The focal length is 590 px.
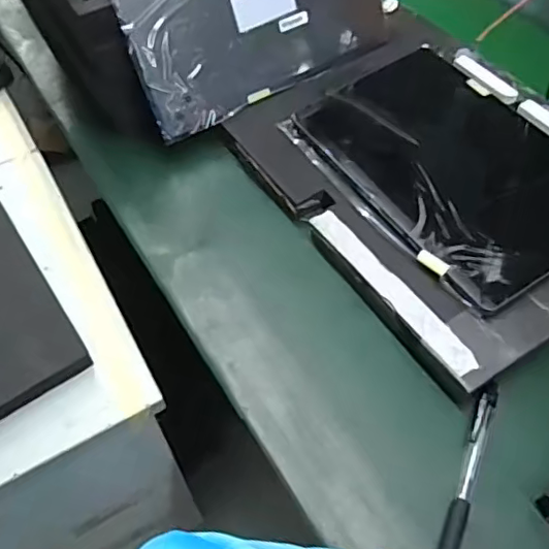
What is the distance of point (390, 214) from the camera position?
485 millimetres

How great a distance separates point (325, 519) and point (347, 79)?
39.3 cm

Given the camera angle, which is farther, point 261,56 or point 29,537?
point 29,537

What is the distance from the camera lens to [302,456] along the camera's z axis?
16.47 inches

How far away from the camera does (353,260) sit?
1.560ft

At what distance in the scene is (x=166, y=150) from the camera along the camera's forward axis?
56.7 cm

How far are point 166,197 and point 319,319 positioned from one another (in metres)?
0.186

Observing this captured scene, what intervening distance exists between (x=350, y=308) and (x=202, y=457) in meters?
0.654

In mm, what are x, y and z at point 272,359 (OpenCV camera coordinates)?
(-2, 66, 461)

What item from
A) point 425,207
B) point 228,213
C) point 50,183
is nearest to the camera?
point 425,207

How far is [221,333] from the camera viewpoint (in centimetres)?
46.8

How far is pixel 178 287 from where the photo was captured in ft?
1.597

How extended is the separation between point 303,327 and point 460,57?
0.315 m

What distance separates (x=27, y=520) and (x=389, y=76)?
60.5cm

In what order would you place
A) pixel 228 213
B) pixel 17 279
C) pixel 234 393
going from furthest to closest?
pixel 17 279 > pixel 228 213 > pixel 234 393

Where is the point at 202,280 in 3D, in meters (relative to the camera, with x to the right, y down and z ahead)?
(-0.061, 0.005, 0.498)

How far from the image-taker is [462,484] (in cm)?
40.3

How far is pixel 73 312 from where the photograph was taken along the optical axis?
61.0cm

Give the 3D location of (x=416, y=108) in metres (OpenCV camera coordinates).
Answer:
(0.131, -0.153, 0.544)

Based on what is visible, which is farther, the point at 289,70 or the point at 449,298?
the point at 289,70

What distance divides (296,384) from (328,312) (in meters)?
0.070

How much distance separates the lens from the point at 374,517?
1.299ft

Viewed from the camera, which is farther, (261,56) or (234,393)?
(261,56)
